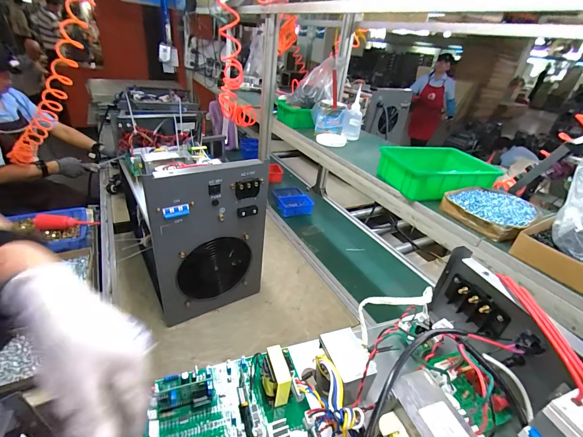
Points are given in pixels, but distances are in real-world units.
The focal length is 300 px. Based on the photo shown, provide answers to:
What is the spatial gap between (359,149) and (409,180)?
13.13 inches

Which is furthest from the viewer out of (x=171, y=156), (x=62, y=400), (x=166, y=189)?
(x=171, y=156)

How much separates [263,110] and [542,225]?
3.559ft

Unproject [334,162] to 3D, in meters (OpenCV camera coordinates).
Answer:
(0.132, -0.173, 0.912)

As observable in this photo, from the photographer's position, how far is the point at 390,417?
289mm

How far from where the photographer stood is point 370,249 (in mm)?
1202

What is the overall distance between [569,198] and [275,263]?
2.668 feet

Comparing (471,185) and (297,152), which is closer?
(471,185)

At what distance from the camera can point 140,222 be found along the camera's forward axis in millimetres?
986

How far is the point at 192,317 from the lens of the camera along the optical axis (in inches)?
32.49

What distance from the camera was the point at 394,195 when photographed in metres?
0.726

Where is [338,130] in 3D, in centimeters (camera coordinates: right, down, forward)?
(16.6, -30.9, 103.7)

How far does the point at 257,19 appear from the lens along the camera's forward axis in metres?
1.944

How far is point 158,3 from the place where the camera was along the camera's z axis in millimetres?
2229

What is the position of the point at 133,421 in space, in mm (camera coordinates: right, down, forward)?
(-128, 164, 239)

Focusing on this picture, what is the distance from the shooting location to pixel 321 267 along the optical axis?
1086mm

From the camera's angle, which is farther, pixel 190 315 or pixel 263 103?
pixel 263 103

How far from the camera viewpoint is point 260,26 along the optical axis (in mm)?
2025

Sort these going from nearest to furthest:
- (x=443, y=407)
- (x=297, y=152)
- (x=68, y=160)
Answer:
(x=443, y=407) → (x=68, y=160) → (x=297, y=152)

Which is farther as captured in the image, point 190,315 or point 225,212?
point 190,315

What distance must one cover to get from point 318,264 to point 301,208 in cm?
35.6

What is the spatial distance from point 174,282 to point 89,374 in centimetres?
53.1

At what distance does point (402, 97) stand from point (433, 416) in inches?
62.27
